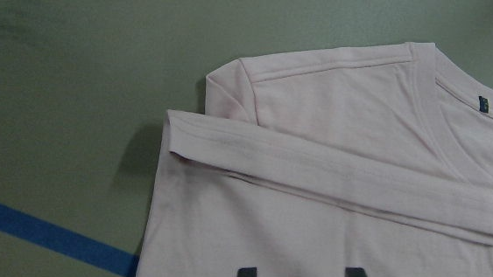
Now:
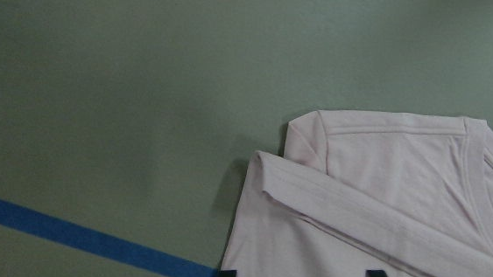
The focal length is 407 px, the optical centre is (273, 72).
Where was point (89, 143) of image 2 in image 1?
[131, 162]
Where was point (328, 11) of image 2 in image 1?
[369, 29]
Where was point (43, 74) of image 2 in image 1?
[86, 91]
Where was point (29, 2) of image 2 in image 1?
[74, 17]
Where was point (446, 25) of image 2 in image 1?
[488, 45]
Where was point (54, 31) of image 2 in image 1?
[98, 48]
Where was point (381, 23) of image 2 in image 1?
[422, 41]
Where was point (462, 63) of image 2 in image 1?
out of view
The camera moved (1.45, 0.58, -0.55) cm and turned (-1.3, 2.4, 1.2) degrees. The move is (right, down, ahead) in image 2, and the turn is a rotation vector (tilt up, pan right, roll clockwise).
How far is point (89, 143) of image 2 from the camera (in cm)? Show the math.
Same point in image 1: (131, 162)
Lens distortion: small
Corrected for the turn = (131, 162) rotated by (1.3, -2.4, -1.2) degrees = (114, 157)
Disparity in x = 114 - 89 = 25 px
Pixels from centre = 114 - 273 = -159 px
Depth = (focal length · move right - pixels from centre · move ahead) / disparity = (407 · 1.45 - (-159) · (-0.55)) / 25 = (590.15 - 87.45) / 25 = 502.7 / 25 = 20.1 cm
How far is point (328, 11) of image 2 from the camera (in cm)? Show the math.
Same point in image 1: (369, 29)
Lens distortion: small
Corrected for the turn = (369, 29) rotated by (1.3, -2.4, -1.2) degrees = (350, 18)
Disparity in x = 350 - 328 = 22 px
Pixels from centre = 350 - 273 = 77 px
Depth = (focal length · move right - pixels from centre · move ahead) / disparity = (407 · 1.45 - 77 · (-0.55)) / 22 = (590.15 - (-42.35)) / 22 = 632.5 / 22 = 28.8 cm
